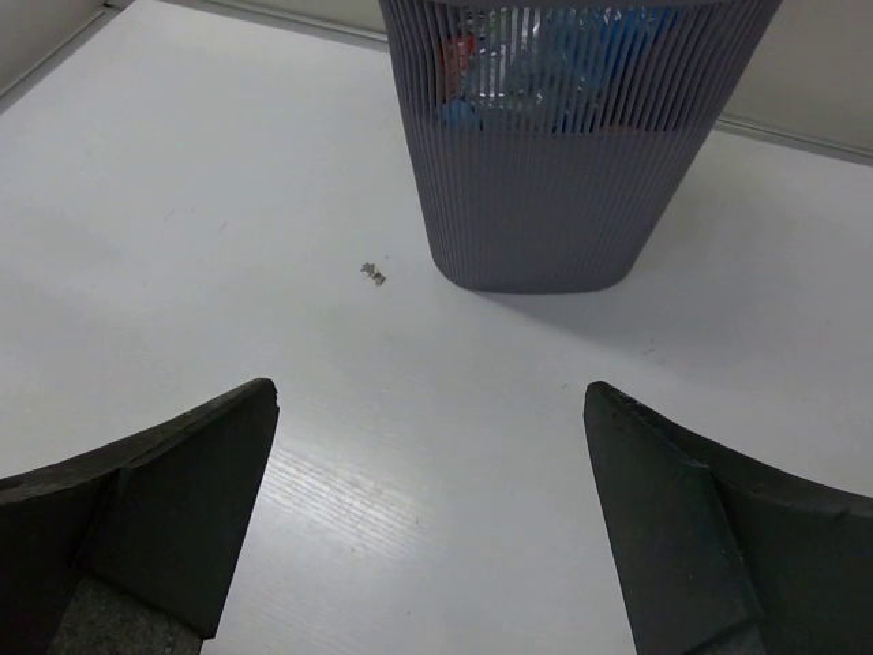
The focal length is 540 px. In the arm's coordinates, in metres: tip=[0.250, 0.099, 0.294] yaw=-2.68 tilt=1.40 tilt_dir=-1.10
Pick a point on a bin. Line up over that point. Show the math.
Bin: pixel (559, 116)
Spot straight below the gripper: (465, 543)
Gap right in the picture ≈ 0.062 m
Gap up in the picture ≈ 0.188 m
Picture right, in the arm's axes = (cos(yaw), sin(yaw)) = (cos(-2.68), sin(-2.68)) = (-0.895, -0.445)
Picture up, in the arm's axes = (-sin(yaw), cos(yaw)) = (0.445, -0.895)
Move = gap right × picture right + gap up × picture up = 0.062 × (-0.895, -0.445) + 0.188 × (0.445, -0.895) = (0.028, -0.196) m
Goal = tip + move = (0.250, 0.099) + (0.028, -0.196) = (0.278, -0.097) m
Length of the move = √(0.028² + (-0.196)²) = 0.198 m
Lined up before moving (within 0.02 m)? 0.198 ≥ 0.02, so no
